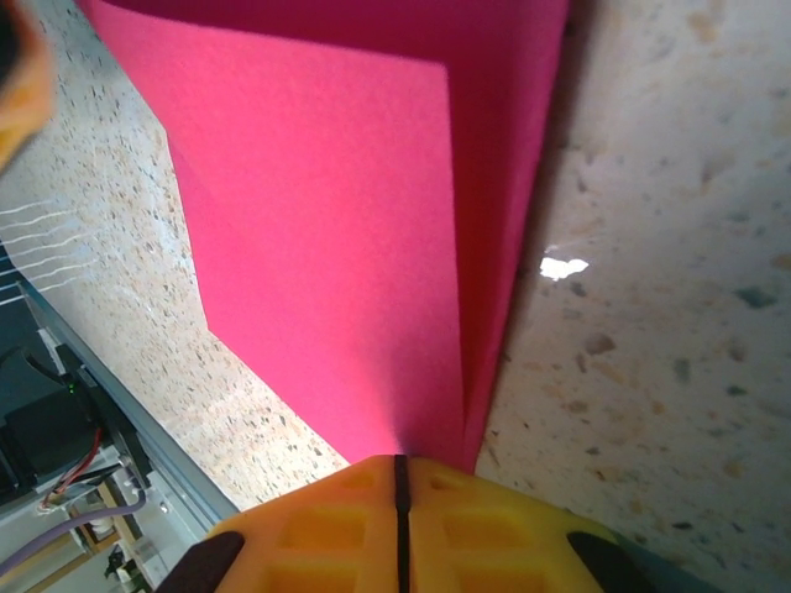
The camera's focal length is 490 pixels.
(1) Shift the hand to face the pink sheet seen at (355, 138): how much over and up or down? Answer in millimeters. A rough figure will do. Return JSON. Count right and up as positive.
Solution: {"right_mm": -7, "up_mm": 63}
